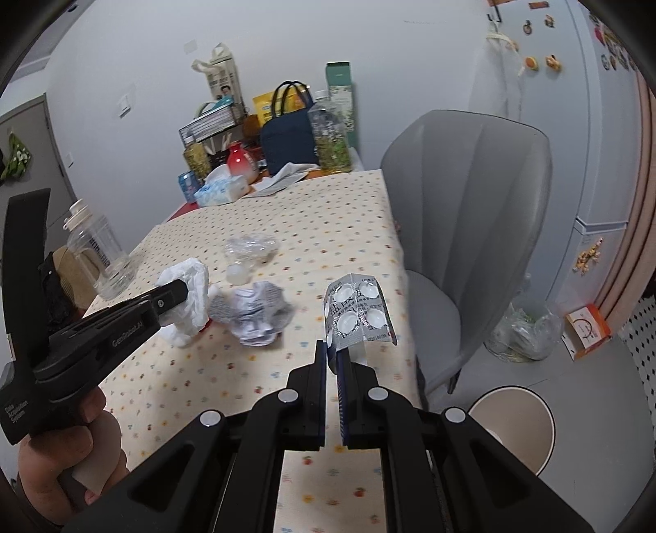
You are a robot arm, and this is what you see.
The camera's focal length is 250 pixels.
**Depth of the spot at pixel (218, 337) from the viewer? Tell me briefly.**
Depth: 27.0 centimeters.

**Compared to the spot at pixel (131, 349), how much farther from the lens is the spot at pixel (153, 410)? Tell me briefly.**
Close to 10.5 centimeters.

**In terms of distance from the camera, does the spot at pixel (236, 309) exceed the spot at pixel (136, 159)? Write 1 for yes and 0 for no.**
0

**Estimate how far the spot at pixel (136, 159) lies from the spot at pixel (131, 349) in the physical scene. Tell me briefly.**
Close to 137.9 centimeters.

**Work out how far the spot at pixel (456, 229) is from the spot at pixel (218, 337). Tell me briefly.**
The distance is about 55.0 centimeters.

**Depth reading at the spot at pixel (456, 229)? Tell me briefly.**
54.4 centimeters or so.

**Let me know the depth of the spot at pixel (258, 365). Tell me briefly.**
Close to 23.1 centimeters.

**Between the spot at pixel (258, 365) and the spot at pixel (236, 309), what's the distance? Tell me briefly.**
My estimate is 5.9 centimeters.

